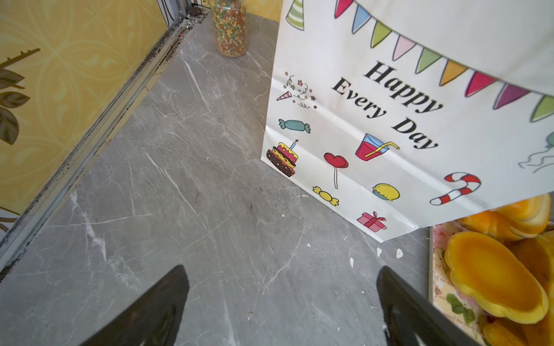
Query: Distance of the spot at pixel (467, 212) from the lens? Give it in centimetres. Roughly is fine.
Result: 16 cm, roughly.
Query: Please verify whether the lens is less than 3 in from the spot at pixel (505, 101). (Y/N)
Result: N
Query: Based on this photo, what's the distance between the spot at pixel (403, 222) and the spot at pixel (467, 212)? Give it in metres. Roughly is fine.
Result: Straight line: 0.06 m.
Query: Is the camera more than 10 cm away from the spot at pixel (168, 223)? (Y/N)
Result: Y
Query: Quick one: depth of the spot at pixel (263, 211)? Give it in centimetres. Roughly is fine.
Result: 27 cm or so.
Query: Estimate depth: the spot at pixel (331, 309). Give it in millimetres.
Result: The depth is 235 mm.
